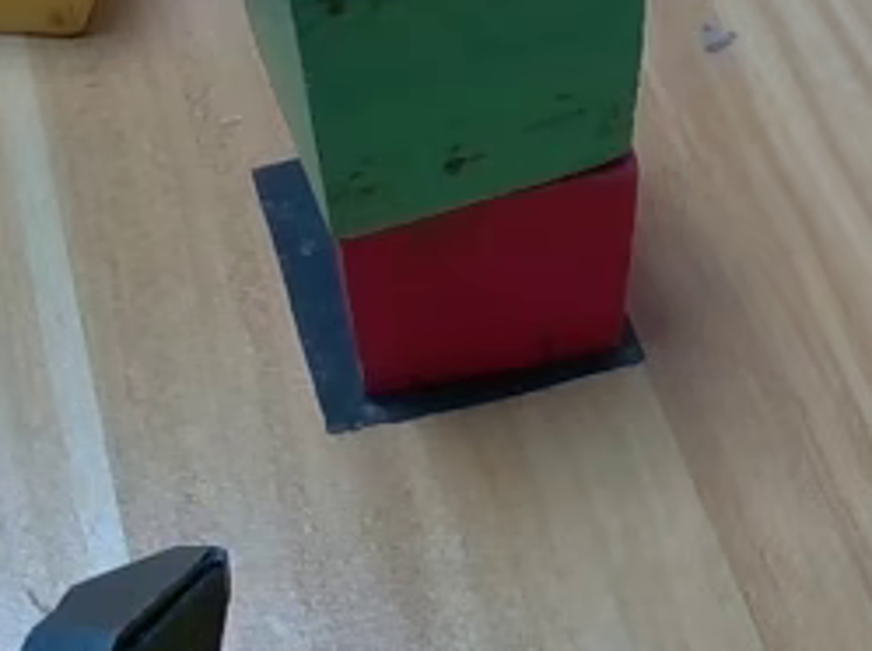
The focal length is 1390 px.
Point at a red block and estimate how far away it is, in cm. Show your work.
Position in the image: (509, 281)
Endpoints: (352, 311), (629, 250)
Size in pixels = √((629 − 352)² + (311 − 250)²) = 284 px
Real size ≈ 4.0 cm
Distance from the camera = focal length × real size ÷ size in pixels = 1390 × 4.0 ÷ 284 = 19.6 cm
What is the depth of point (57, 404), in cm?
21.1
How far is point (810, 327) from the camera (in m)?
0.216
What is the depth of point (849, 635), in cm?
19.1
